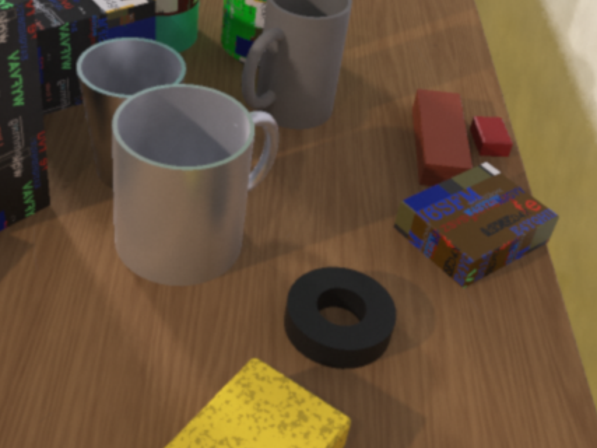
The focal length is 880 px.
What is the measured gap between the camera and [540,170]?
3.682ft

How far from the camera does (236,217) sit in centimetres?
57.5

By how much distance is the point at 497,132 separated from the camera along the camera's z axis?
0.733m

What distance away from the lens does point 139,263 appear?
0.580m

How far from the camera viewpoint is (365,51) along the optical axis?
83.3 cm

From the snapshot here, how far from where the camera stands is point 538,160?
44.50 inches

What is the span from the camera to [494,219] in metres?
0.634
